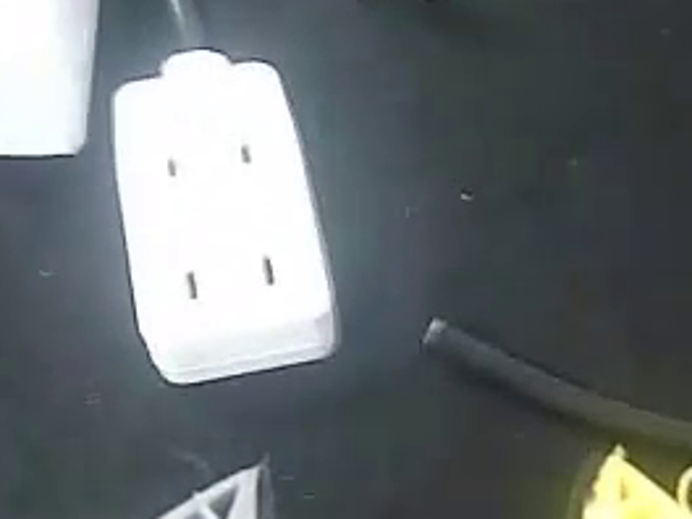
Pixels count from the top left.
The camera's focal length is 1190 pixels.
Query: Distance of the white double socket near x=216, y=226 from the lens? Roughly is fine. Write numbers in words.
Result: Nineteen centimetres.
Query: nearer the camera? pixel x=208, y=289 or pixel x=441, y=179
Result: Pixel x=208, y=289.
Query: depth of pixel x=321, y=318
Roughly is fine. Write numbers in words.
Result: Eighteen centimetres.
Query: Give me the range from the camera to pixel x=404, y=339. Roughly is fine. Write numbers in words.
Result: Twenty centimetres.
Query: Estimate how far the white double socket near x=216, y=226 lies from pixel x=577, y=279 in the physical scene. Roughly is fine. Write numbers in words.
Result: Six centimetres.
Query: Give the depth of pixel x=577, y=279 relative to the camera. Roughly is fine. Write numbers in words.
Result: Twenty centimetres.
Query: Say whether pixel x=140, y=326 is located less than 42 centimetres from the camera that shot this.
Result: Yes.
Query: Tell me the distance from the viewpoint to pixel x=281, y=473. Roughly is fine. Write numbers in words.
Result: Nineteen centimetres.
